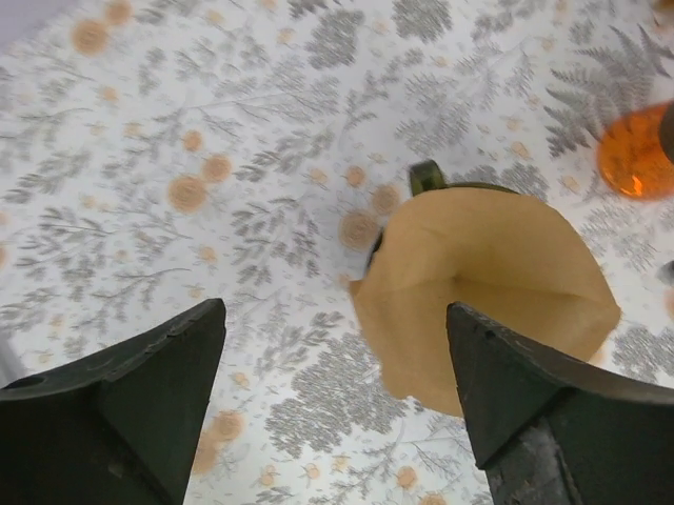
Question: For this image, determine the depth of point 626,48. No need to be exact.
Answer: 40 centimetres

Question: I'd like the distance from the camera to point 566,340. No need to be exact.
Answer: 18 centimetres

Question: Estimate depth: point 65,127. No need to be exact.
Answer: 43 centimetres

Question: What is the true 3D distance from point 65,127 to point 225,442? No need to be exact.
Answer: 37 centimetres

